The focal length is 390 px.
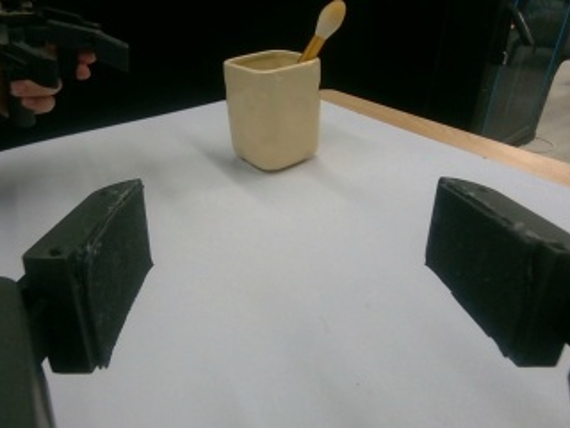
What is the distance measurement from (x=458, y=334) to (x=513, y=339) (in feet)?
0.581

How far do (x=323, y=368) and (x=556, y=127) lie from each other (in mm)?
2816

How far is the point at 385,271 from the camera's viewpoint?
0.294 meters

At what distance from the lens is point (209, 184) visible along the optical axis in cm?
41.9

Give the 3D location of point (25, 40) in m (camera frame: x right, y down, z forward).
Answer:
(-0.232, -0.156, 0.330)

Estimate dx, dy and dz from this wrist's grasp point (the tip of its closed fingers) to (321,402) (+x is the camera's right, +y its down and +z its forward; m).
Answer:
(0.018, 0.092, 0.094)

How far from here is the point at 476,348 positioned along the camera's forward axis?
23.4 centimetres

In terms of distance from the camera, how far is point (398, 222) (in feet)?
1.139

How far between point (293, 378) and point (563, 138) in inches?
105.17

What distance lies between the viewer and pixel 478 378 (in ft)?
0.712

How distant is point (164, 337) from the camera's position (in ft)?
0.805

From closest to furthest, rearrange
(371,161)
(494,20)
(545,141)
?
(371,161) < (494,20) < (545,141)

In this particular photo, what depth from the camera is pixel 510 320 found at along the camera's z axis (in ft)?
0.273

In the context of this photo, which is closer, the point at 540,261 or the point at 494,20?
the point at 540,261

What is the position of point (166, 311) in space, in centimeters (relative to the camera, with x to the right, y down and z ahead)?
(-8.3, 6.8, 26.5)

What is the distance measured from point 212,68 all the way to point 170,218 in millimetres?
731

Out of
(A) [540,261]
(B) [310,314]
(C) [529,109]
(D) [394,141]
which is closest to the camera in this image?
(A) [540,261]

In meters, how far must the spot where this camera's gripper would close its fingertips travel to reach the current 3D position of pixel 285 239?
0.218

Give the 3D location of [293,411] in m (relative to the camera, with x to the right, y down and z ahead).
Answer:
(0.004, 0.104, 0.203)

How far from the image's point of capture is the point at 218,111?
62.9cm

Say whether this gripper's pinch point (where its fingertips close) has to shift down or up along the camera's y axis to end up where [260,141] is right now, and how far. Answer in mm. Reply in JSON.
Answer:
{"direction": "up", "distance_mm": 85}

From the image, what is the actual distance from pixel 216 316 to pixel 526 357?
0.676ft

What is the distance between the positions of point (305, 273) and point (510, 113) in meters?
1.918

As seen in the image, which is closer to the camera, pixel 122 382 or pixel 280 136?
pixel 122 382

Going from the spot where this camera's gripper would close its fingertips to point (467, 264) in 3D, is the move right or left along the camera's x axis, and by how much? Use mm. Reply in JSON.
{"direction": "right", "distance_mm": 43}

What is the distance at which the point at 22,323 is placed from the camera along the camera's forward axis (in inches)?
2.27

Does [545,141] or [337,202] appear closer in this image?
[337,202]
